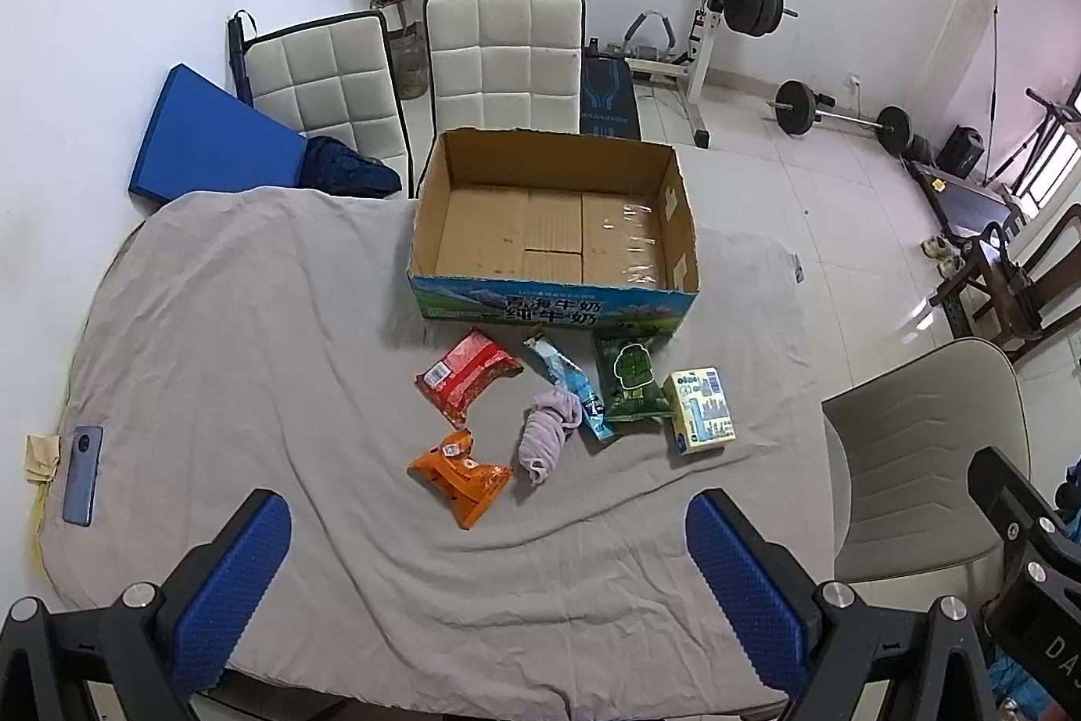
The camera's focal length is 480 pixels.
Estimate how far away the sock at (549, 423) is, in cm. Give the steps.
Physical size: about 10.0 cm
Edge pixels: (522, 469), (569, 390)
Apparent size = sqrt((569 - 522)^2 + (469 - 390)^2) = 92 px
Distance from the camera = focal length * physical size / apparent size = 480 * 10.0 / 92 = 52.2 cm
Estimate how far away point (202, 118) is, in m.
0.792
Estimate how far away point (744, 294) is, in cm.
61.7
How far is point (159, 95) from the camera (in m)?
0.709
